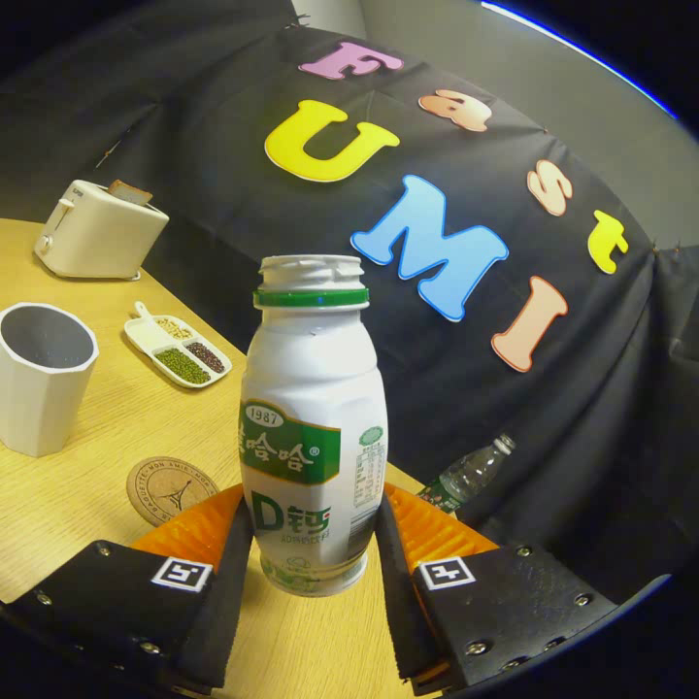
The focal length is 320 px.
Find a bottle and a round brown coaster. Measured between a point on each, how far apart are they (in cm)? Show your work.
Bottle: pixel (313, 420), depth ~ 9.1 cm
Round brown coaster: pixel (170, 486), depth ~ 27.3 cm
Offset in the image plane ~ 19.4 cm
Depth offset = 27.3 - 9.1 = 18.2 cm
Distance = sqrt(offset in the image plane**2 + depth offset**2) = sqrt(19.4**2 + 18.2**2) = 26.6 cm
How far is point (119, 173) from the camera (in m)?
0.76
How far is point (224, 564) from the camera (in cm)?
7.5
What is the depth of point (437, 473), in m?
0.89
